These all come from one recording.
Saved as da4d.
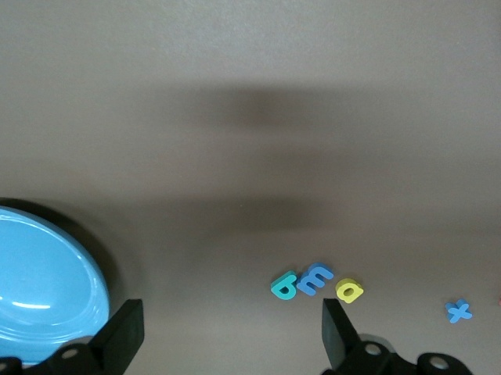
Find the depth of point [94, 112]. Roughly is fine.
Point [94, 112] sits about 252 mm away.

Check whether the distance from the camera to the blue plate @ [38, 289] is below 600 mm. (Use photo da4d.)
Yep.

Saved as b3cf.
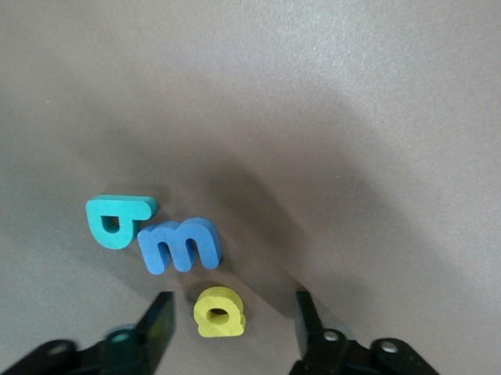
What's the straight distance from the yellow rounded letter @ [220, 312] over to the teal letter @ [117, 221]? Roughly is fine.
I get 71 mm.

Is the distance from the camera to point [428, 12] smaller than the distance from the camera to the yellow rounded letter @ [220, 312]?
Yep.

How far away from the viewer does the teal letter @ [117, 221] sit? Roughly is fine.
146 mm.

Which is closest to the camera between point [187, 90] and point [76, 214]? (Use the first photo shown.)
Point [187, 90] is in front.

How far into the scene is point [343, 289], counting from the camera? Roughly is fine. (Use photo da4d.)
It's roughly 321 mm from the lens.

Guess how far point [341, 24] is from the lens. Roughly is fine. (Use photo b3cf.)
Approximately 113 mm.

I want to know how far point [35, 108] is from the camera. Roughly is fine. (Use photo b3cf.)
It's roughly 135 mm from the lens.

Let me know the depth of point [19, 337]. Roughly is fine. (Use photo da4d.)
339 mm.

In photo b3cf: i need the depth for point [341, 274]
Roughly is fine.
Approximately 146 mm.

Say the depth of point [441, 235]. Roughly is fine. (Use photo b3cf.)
134 mm or so.

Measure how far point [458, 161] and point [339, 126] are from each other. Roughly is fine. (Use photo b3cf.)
It comes to 51 mm.

